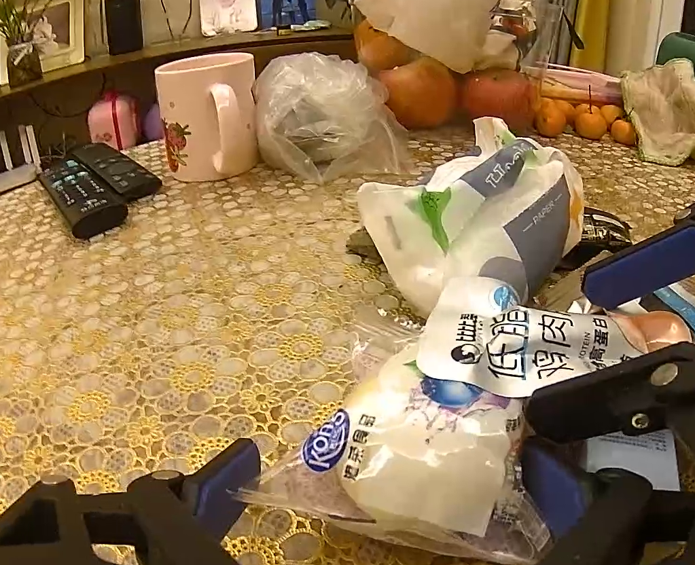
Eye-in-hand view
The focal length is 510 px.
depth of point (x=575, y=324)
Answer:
15.4cm
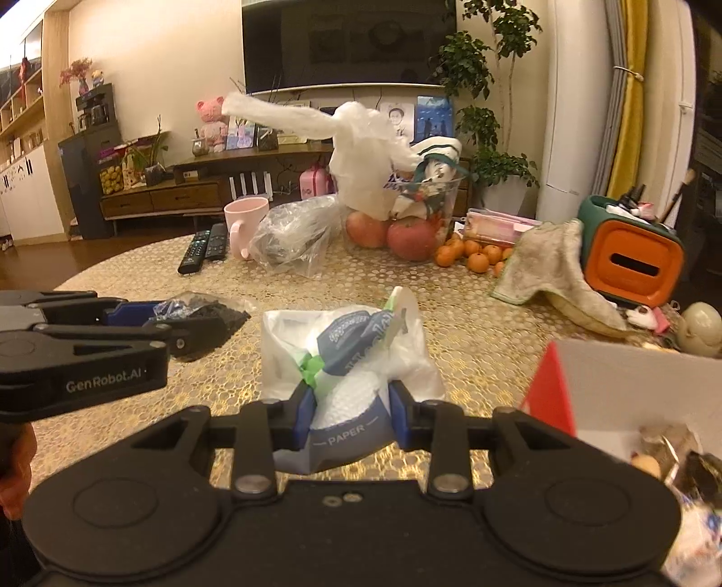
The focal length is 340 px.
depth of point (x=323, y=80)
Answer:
156.9cm
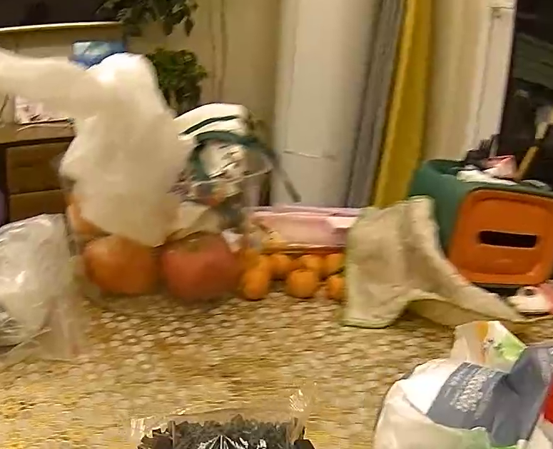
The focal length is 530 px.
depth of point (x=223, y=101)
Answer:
189.8cm
